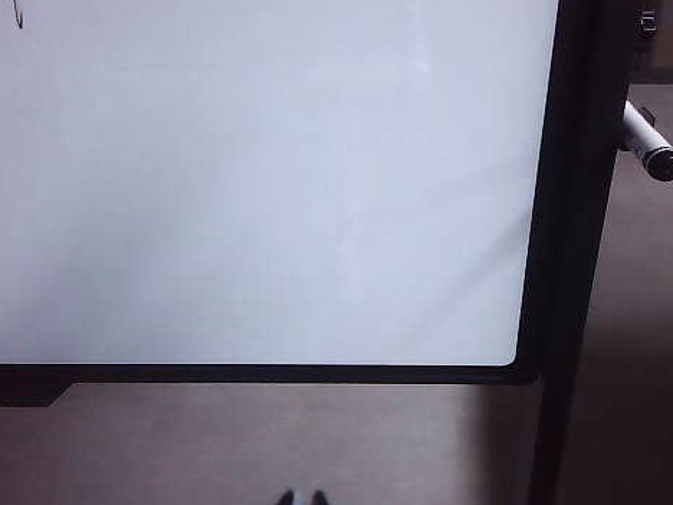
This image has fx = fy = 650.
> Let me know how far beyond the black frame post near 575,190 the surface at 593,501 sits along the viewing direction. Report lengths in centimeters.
80.4 cm
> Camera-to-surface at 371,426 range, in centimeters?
135.6 cm
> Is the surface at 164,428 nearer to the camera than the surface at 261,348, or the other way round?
The surface at 261,348
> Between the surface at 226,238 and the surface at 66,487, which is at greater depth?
The surface at 66,487
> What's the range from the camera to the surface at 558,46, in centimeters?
33.4 cm
